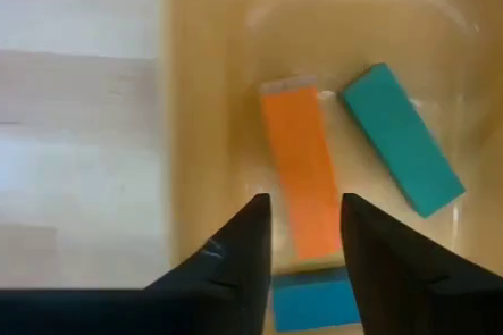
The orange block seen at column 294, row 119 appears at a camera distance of 16 cm.
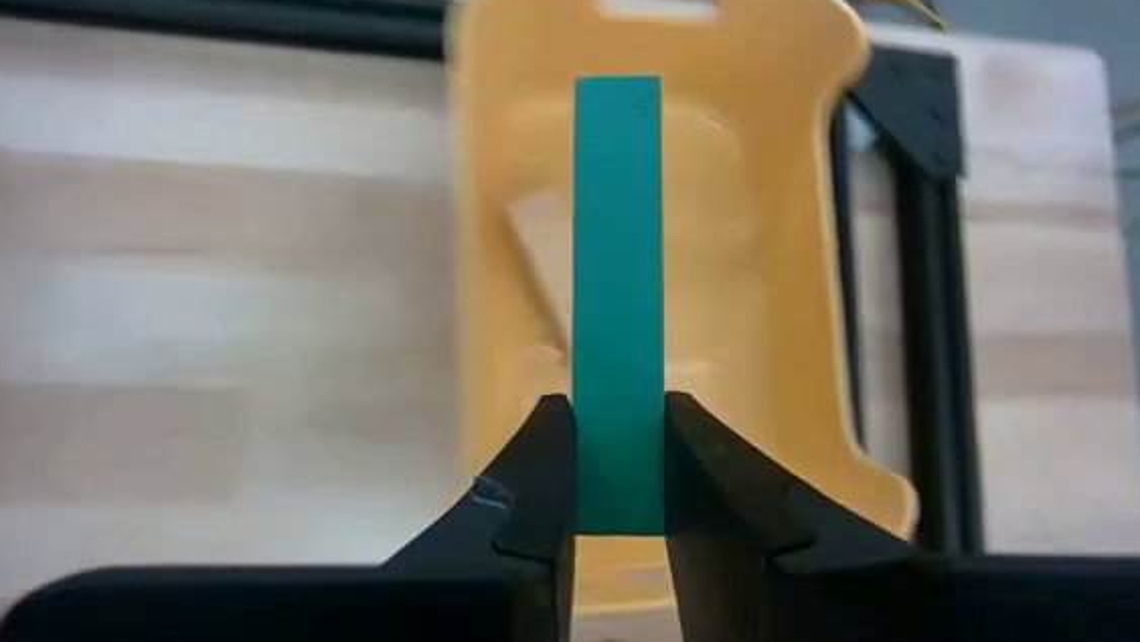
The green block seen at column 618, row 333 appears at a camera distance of 10 cm.
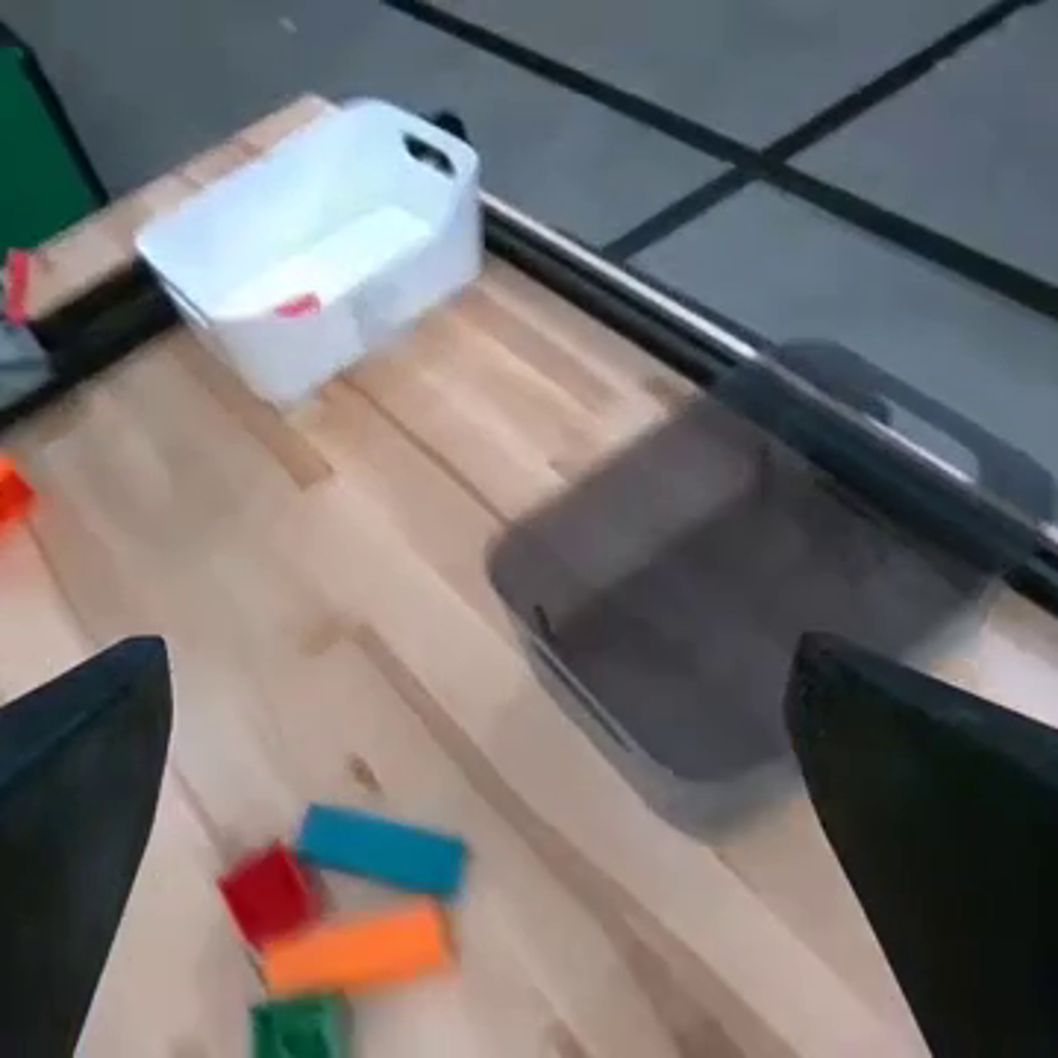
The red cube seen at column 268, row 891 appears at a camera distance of 39 cm.
